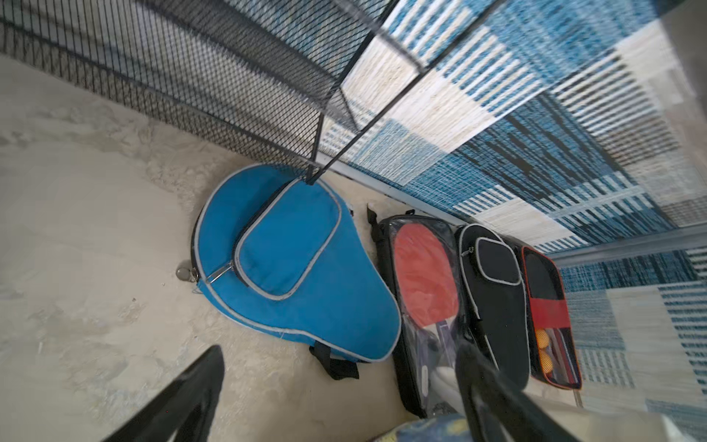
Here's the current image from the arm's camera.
Suppose the black cover near (497, 300) gets bumped leftward in the photo. Does that move it toward the centre?
Answer:
yes
If the image centre were the origin and the x-axis pointed left, would the black cover near (497, 300)'s x value be positive or negative?
Answer:
negative
